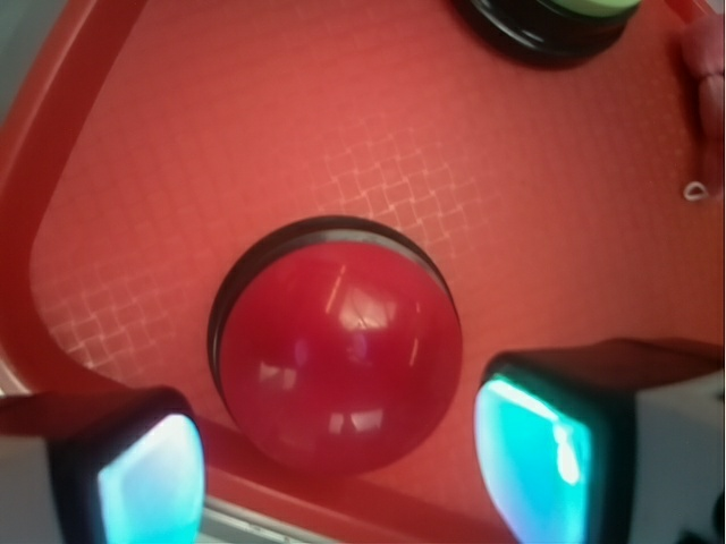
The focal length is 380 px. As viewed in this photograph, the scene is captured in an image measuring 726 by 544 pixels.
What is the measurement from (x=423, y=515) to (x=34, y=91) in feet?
0.66

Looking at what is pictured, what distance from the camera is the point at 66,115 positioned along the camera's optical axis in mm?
113

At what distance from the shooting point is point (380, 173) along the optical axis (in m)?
0.13

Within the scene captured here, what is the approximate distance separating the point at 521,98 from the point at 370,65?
2.35 inches

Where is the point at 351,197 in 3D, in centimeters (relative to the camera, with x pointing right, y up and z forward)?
(0.2, 2.8, 13.4)

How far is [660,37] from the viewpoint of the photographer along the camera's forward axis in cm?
14.6

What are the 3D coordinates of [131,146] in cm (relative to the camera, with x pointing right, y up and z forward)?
(-7.3, 4.4, 12.3)

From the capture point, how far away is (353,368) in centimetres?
10.0

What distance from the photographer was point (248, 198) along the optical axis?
12.9cm

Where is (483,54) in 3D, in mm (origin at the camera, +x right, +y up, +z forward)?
(52, 84, 136)

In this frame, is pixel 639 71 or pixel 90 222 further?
pixel 639 71

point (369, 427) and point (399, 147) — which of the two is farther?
point (399, 147)

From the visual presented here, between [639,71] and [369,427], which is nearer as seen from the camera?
[369,427]

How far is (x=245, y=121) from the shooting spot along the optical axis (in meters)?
0.13

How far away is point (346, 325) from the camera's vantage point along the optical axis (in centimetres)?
10.0

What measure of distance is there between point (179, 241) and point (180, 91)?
51 millimetres

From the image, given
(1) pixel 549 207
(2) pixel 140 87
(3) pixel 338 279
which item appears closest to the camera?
(3) pixel 338 279

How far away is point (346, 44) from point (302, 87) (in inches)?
0.89

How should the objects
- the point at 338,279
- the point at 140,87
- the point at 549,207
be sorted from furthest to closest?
the point at 549,207, the point at 140,87, the point at 338,279

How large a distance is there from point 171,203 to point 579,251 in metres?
0.16

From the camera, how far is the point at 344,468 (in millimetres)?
108

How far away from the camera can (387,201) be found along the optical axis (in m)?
0.14

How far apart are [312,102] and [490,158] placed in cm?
6.9
